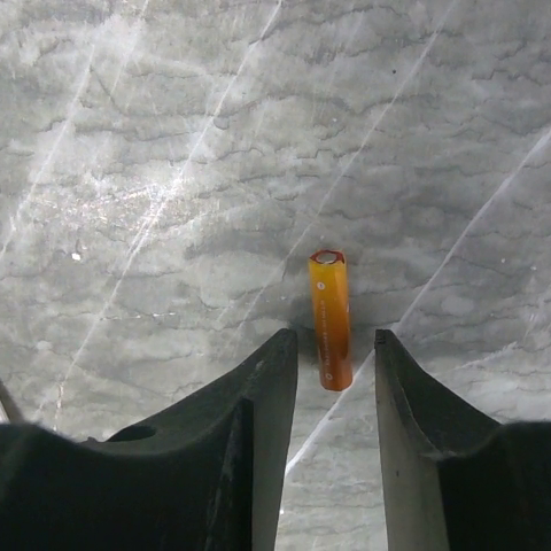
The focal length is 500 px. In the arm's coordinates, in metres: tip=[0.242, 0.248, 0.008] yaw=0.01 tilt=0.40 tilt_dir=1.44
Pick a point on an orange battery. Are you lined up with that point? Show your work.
Orange battery: pixel (326, 263)
Where the gripper would land: (331, 335)
Gap right in the image: about -0.001 m
Gap up in the image: about 0.024 m
Image right, in the arm's axes = (cos(yaw), sin(yaw)) = (cos(0.01), sin(0.01)) = (1.000, 0.010)
Image up, in the arm's axes = (-sin(yaw), cos(yaw)) = (-0.010, 1.000)
Move = gap right * image right + gap up * image up = -0.001 * (1.000, 0.010) + 0.024 * (-0.010, 1.000) = (-0.001, 0.024) m
New position = tip + move = (0.242, 0.248) + (-0.001, 0.024) = (0.241, 0.272) m
Length of the move = sqrt((-0.001)^2 + 0.024^2) = 0.024 m
Lined up (within 0.02 m)? 0.024 >= 0.02, so no
